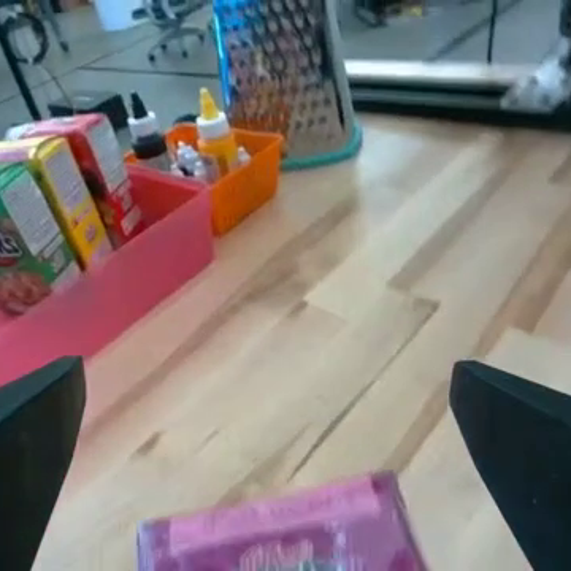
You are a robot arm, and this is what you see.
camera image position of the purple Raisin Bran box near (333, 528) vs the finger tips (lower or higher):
Lower.
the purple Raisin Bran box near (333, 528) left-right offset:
Right: 17 millimeters.
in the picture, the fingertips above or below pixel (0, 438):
Above.
